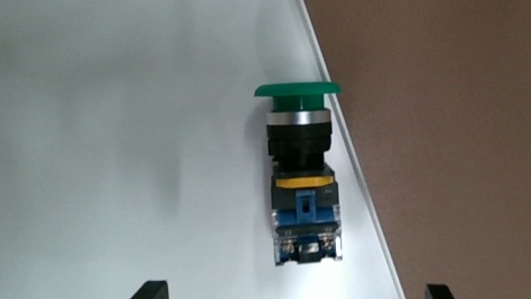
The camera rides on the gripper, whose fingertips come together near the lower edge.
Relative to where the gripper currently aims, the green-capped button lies 0.2 cm to the left and 4.2 cm up.
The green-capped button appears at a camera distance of 19.2 cm.
